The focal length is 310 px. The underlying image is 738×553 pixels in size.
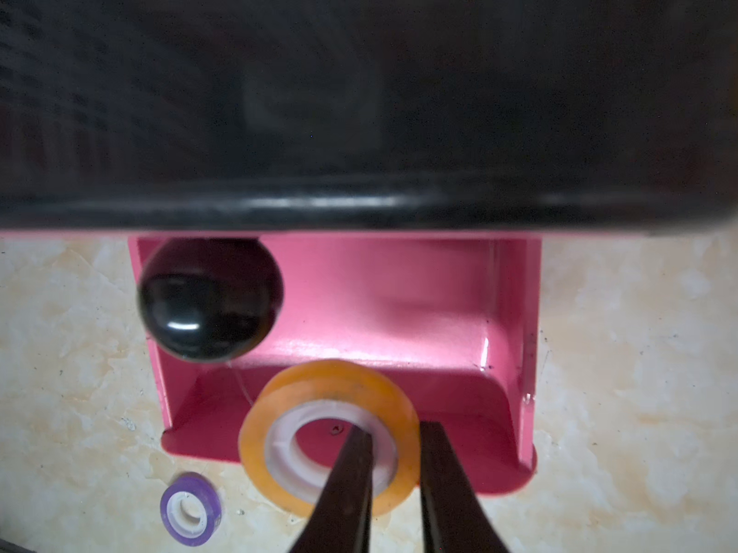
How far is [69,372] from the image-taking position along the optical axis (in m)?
0.319

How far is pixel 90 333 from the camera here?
30.8 cm

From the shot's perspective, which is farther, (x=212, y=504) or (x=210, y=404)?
(x=212, y=504)

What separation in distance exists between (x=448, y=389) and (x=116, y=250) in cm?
30.6

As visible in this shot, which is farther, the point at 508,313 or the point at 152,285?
the point at 508,313

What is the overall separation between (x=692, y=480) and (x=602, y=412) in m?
0.066

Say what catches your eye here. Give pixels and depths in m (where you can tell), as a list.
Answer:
- black cabinet (378, 120)
- black knob (208, 298): 0.071 m
- held orange roll (330, 383): 0.088 m
- open pink drawer (402, 307): 0.161 m

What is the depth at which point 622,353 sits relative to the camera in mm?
191

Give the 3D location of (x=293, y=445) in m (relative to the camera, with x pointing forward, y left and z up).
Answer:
(0.100, 0.023, -0.049)

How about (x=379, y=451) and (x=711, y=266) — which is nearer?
(x=379, y=451)

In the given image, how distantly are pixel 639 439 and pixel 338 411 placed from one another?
0.224m

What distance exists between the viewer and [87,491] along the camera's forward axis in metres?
0.328

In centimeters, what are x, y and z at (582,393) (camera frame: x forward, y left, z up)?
(19.9, -14.5, -7.4)

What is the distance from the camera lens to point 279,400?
93 millimetres

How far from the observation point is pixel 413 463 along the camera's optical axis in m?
0.091

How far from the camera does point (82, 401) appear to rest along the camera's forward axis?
31.8cm

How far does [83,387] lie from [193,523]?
158mm

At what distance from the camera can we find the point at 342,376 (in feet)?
0.290
